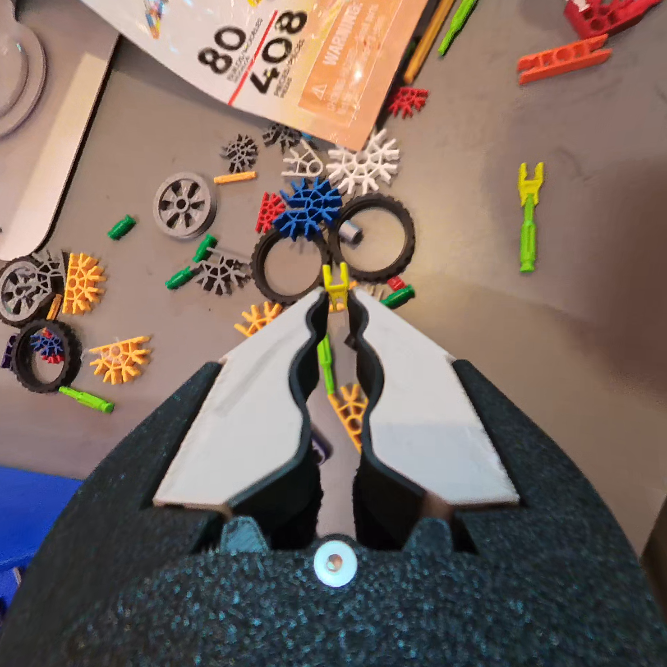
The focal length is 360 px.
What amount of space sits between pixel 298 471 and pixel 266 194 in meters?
0.17

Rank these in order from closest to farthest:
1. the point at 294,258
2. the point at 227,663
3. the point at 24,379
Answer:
the point at 227,663
the point at 294,258
the point at 24,379

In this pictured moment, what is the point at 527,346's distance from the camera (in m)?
0.17

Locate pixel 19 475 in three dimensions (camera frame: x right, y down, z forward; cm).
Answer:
(-18.1, 8.2, 21.7)

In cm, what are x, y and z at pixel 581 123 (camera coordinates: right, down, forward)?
(11.7, -9.9, 16.7)

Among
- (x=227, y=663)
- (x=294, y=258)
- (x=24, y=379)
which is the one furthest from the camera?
(x=24, y=379)

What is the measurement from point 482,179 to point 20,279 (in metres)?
0.28

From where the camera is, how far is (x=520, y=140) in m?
0.17

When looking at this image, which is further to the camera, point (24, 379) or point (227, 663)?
point (24, 379)

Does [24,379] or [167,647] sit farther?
[24,379]

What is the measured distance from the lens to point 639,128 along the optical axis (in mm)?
161

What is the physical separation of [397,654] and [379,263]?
161 millimetres

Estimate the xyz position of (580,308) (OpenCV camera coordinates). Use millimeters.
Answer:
(112, -11, 161)

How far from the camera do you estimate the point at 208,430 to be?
77 millimetres

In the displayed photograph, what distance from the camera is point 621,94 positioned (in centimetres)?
16.3

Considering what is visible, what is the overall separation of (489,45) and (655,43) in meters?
0.07

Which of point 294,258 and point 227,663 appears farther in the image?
point 294,258

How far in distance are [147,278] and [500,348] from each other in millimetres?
200

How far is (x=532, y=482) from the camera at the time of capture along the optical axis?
0.07m

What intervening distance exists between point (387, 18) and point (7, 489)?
30.2cm

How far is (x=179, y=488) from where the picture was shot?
0.217ft

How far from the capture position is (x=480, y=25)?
0.600ft

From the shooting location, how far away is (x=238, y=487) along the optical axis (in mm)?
66
